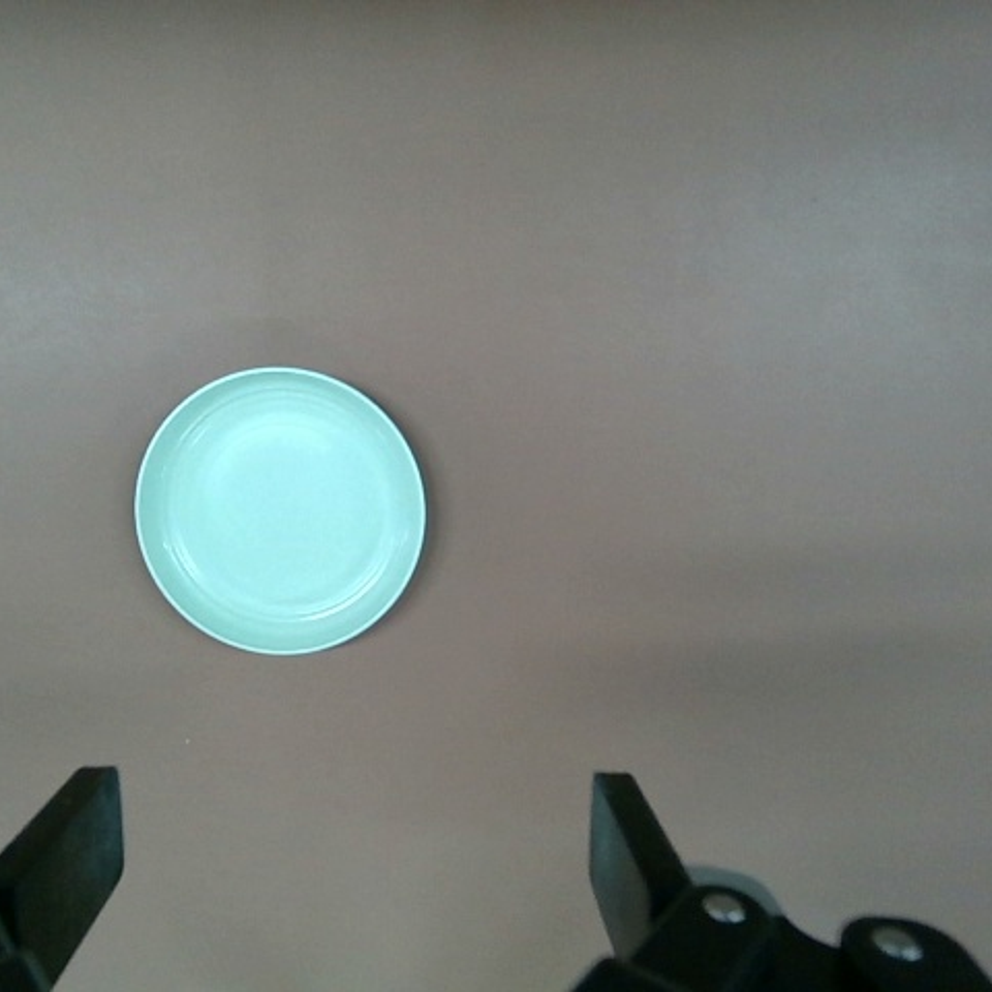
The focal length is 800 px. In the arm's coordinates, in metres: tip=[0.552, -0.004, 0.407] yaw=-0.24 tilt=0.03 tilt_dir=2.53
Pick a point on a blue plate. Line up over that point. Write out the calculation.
Blue plate: at (280, 490)
Where the gripper would land: (409, 526)
Gap right in the picture ≈ -0.091 m
Gap up in the picture ≈ 0.024 m
Picture right, in the arm's axes = (cos(yaw), sin(yaw)) = (cos(-0.24), sin(-0.24)) = (0.971, -0.238)
Picture up, in the arm's axes = (-sin(yaw), cos(yaw)) = (0.238, 0.971)
Move = gap right × picture right + gap up × picture up = -0.091 × (0.971, -0.238) + 0.024 × (0.238, 0.971) = (-0.083, 0.045) m
New position = tip + move = (0.552, -0.004) + (-0.083, 0.045) = (0.469, 0.041) m
Length of the move = √((-0.083)² + 0.045²) = 0.094 m
Lined up already (within 0.02 m)? 0.094 ≥ 0.02, so no
